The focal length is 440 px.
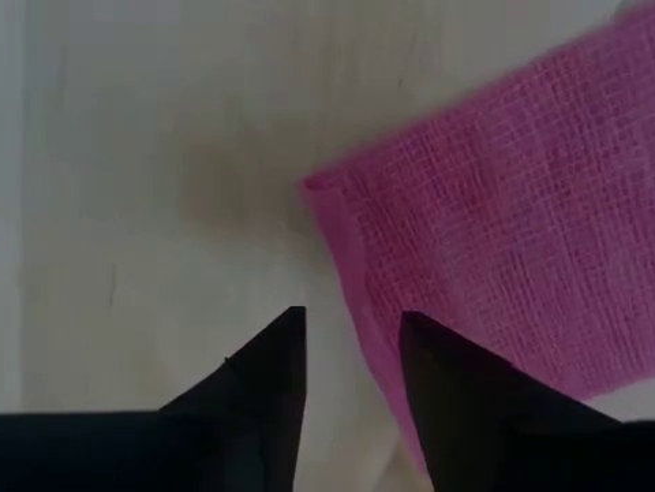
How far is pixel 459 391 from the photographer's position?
73mm

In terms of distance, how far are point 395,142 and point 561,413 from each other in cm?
7.1

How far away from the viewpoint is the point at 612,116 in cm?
10.6

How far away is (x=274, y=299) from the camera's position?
13.0cm

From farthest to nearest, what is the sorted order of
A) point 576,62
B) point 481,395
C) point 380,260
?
1. point 380,260
2. point 576,62
3. point 481,395

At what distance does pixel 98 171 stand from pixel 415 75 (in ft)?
0.279

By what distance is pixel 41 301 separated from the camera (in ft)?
0.442

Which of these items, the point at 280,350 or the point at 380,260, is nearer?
the point at 280,350

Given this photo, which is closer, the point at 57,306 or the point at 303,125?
the point at 303,125

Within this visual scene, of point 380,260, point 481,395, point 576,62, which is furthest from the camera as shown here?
point 380,260

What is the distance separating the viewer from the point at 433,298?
127mm

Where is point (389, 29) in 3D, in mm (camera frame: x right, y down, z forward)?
(14, -49, 101)

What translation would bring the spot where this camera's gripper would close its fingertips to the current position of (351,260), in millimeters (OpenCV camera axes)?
(-1, -15, 15)

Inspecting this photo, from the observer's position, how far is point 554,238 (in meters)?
0.119

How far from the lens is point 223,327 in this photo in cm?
13.5

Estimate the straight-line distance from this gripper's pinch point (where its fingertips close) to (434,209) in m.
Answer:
0.036

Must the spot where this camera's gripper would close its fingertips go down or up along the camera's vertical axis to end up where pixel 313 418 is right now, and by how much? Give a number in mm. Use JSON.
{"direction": "down", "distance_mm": 39}

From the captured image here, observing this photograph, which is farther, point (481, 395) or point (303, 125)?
point (303, 125)

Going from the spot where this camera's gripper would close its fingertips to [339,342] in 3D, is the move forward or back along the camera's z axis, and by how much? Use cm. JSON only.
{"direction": "forward", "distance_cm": 2.6}

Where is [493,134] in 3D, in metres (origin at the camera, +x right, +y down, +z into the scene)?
(0.040, -0.027, 0.109)

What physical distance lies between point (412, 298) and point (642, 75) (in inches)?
2.98

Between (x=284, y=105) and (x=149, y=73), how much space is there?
34mm

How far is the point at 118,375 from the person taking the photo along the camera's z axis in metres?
0.145

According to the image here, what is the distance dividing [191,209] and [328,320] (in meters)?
0.051

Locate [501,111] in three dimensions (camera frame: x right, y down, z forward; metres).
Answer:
(0.041, -0.032, 0.106)

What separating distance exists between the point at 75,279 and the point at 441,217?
10.8 centimetres

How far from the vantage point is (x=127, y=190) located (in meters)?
0.119
